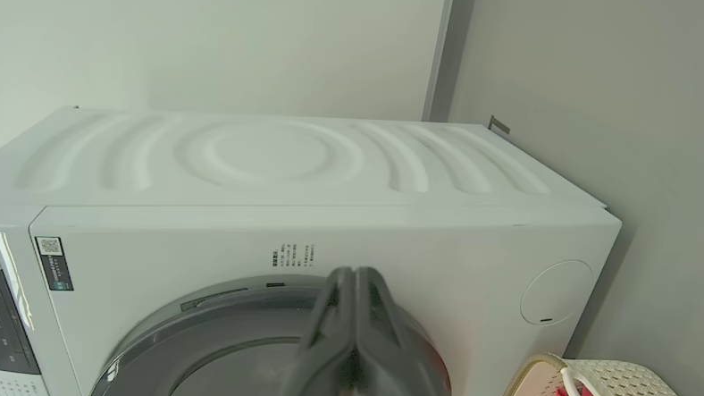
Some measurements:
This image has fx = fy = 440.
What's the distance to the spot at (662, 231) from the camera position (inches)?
~21.7 in.

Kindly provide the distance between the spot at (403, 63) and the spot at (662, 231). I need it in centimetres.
~69.4 cm.

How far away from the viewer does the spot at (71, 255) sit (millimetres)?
~426 mm.

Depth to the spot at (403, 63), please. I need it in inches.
~42.8 in.

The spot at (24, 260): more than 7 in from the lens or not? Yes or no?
Yes.

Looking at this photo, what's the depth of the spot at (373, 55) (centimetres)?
~106.8 cm.

